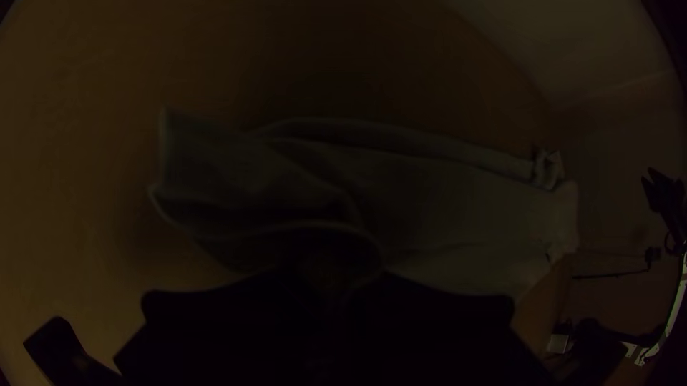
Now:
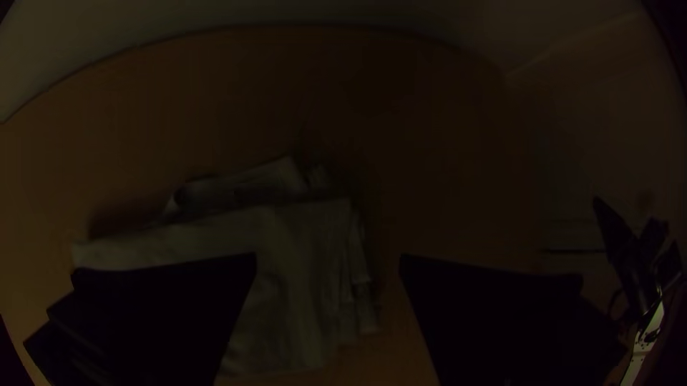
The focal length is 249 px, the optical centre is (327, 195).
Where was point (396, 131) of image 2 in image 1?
[533, 133]
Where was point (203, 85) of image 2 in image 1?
[447, 34]
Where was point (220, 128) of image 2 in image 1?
[471, 79]
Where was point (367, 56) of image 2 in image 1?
[511, 71]
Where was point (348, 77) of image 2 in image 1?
[510, 82]
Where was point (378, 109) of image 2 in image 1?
[525, 113]
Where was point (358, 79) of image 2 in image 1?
[514, 86]
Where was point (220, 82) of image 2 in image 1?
[457, 41]
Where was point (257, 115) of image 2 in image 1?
[486, 83]
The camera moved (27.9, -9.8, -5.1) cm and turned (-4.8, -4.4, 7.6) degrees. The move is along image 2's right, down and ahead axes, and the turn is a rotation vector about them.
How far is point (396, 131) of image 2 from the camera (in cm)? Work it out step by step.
In image 1: (533, 133)
Lens distortion: too large to triangulate
Depth ≈ 32.9 cm
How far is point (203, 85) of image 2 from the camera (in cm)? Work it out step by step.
In image 1: (447, 34)
Lens distortion: too large to triangulate
Depth ≈ 24.6 cm
